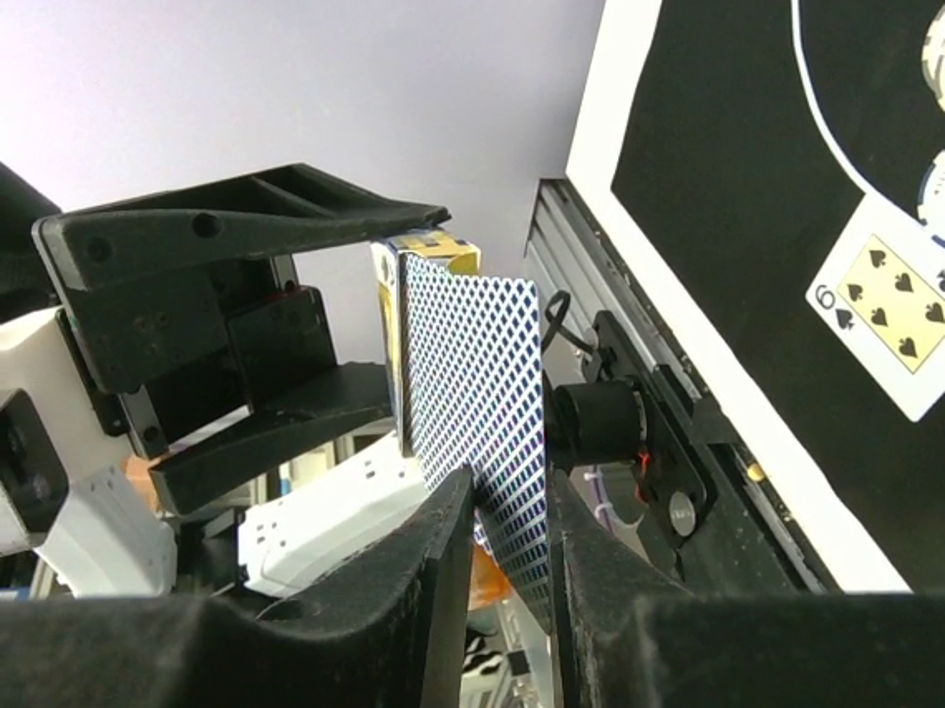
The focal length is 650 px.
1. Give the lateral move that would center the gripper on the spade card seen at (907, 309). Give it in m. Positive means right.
0.167
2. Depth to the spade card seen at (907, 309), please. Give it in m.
0.277
